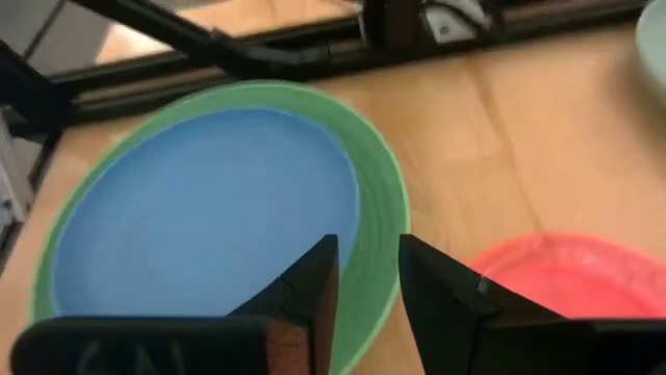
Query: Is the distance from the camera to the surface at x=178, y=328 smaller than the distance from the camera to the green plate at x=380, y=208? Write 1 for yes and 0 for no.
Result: 1
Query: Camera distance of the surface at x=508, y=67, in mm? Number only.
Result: 300
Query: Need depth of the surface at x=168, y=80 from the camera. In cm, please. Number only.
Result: 35
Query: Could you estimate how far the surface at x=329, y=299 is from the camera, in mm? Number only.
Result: 80
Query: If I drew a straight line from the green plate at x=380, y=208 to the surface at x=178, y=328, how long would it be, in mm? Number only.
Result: 181
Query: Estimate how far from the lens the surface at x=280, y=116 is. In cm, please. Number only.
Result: 26
